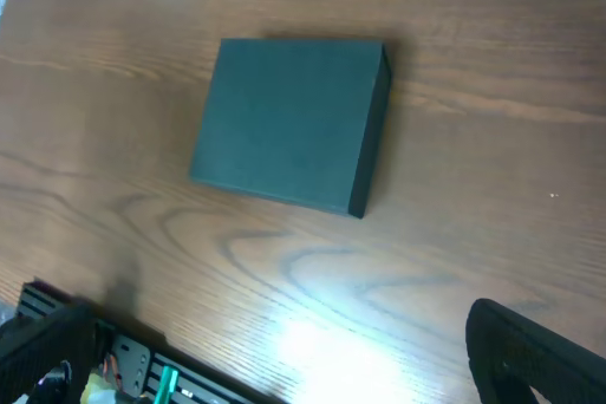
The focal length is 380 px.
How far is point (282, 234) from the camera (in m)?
0.49
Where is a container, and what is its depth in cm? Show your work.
Pixel: (293, 123)
Endpoints: (275, 199), (311, 39)
Apparent size = √((311 − 275)² + (199 − 39)²) = 164 px
Actual size ≈ 18.3 cm
Depth = focal length × actual size / apparent size = 380 × 18.3 / 164 = 42.4 cm
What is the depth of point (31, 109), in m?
0.75
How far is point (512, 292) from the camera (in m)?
0.38
